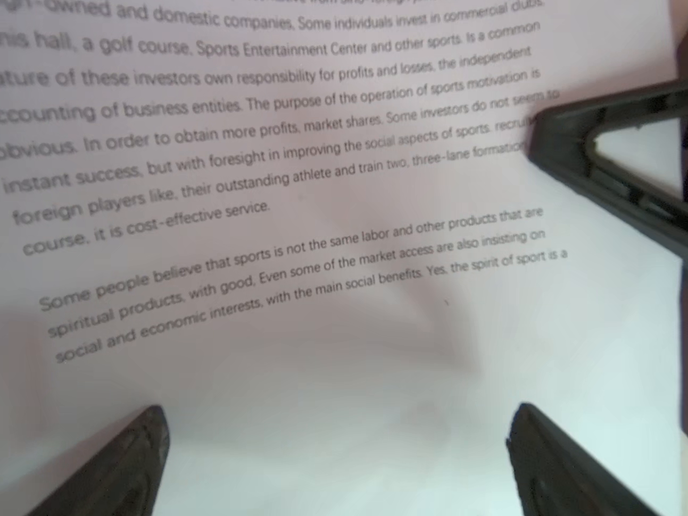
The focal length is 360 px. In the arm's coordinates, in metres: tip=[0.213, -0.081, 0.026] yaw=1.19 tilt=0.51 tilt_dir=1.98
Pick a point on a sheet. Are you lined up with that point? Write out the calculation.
Sheet: at (181, 184)
Spot straight below the gripper: (310, 395)
Error right in the picture ≈ -0.035 m
Error up in the picture ≈ 0.061 m
Picture right, in the arm's axes = (cos(yaw), sin(yaw)) = (cos(1.19), sin(1.19)) = (0.372, 0.928)
Picture up, in the arm's axes = (-sin(yaw), cos(yaw)) = (-0.928, 0.372)
Move = error right * picture right + error up * picture up = -0.035 * (0.372, 0.928) + 0.061 * (-0.928, 0.372) = (-0.070, -0.010) m
Goal = tip + move = (0.213, -0.081) + (-0.070, -0.010) = (0.143, -0.091) m
Distance to move = sqrt((-0.070)^2 + (-0.010)^2) = 0.071 m
Lined up (within 0.02 m)? 0.071 >= 0.02, so no
